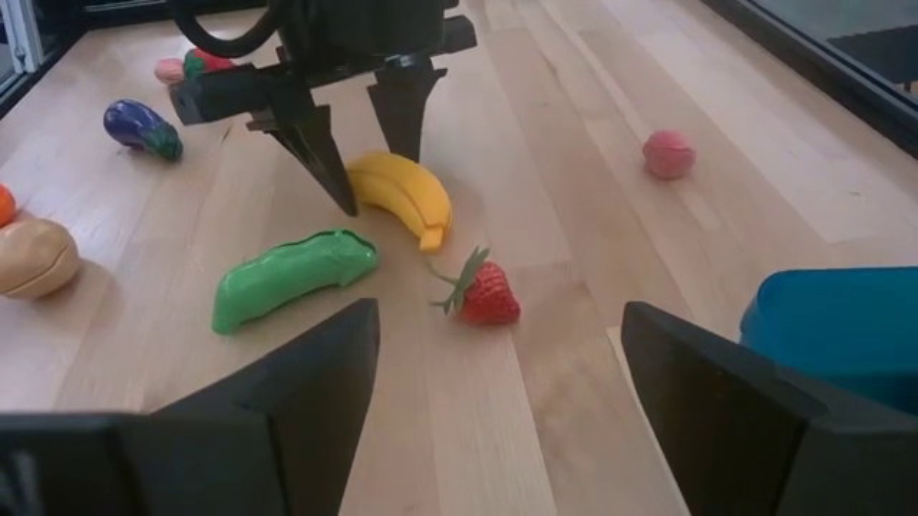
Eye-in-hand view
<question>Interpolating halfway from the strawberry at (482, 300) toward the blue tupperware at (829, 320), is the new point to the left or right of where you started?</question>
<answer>right</answer>
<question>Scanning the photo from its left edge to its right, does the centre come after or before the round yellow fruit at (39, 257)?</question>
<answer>after</answer>
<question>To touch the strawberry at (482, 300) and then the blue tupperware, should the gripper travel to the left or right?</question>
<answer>right</answer>
